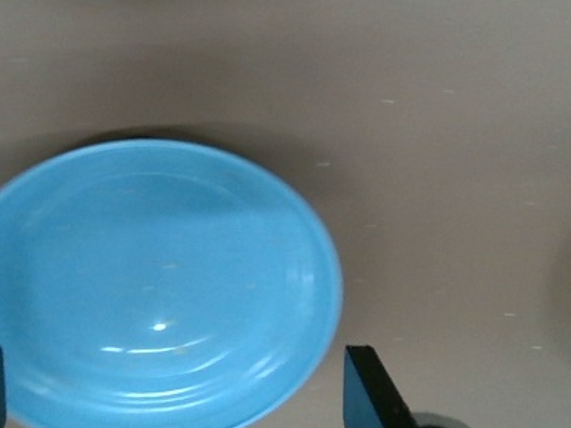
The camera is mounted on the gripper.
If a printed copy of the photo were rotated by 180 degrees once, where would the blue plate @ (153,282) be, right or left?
Right

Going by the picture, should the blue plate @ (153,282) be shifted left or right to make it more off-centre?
Left

